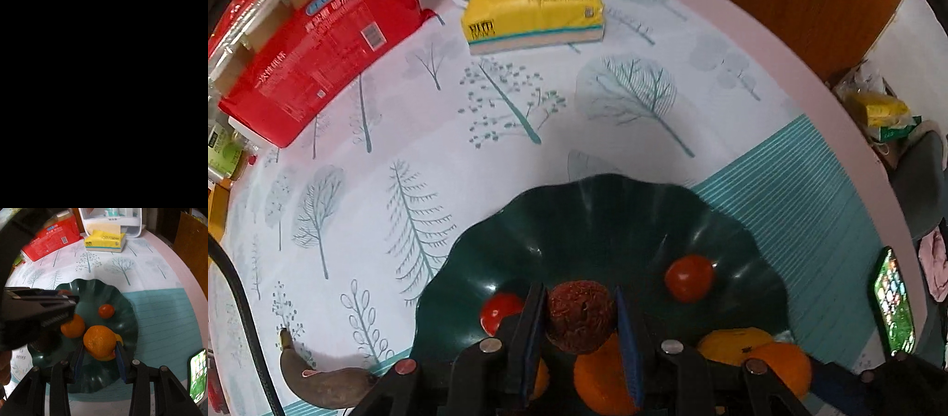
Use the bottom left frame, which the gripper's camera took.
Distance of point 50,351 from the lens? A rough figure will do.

About 17 cm.

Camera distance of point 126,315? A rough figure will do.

About 17 cm.

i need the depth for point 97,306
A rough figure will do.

About 20 cm.

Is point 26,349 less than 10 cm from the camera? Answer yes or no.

No.

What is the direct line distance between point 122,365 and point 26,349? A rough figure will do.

About 25 cm.

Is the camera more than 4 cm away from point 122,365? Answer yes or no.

Yes.

